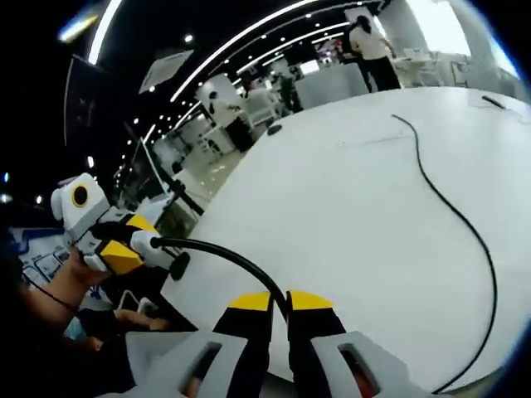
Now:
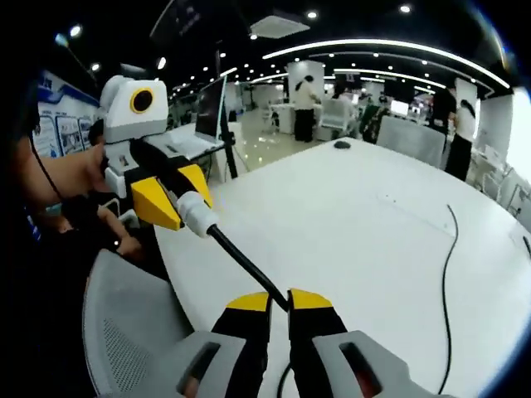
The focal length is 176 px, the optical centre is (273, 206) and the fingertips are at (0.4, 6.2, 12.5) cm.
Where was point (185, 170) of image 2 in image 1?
[131, 221]
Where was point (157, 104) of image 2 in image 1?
[91, 190]
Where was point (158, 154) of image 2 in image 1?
[111, 224]
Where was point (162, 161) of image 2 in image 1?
[114, 226]
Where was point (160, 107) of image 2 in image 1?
[94, 190]
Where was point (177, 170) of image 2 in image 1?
[126, 224]
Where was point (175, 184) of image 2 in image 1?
[126, 234]
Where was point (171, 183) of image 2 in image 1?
[124, 235]
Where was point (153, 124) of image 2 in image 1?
[99, 206]
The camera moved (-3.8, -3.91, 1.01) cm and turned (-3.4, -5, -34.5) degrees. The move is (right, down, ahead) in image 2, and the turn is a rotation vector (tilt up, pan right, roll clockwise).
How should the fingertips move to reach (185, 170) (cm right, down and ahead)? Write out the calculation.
Match in image 1: (131, 221)
Lens distortion: too large to triangulate
Depth by eye ≈ 13.4 cm
Right of the camera ≈ -7.4 cm
Down from the camera ≈ -3.0 cm
From the fingertips = (right, down, depth) - fingertips = (-7.4, -3.0, 13.4) - (0.4, 6.2, 12.5) = (-7.8, -9.2, 0.9) cm
Would the fingertips close on that exact spot? no
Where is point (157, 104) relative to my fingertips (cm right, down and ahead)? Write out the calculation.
Match in image 1: (91, 190)
Lens distortion: too large to triangulate
Depth by eye ≈ 13.5 cm
Right of the camera ≈ -12.5 cm
Down from the camera ≈ -10.9 cm
From the fingertips = (right, down, depth) - fingertips = (-12.5, -10.9, 13.5) - (0.4, 6.2, 12.5) = (-12.9, -17.1, 1.0) cm
Would the fingertips close on that exact spot? no
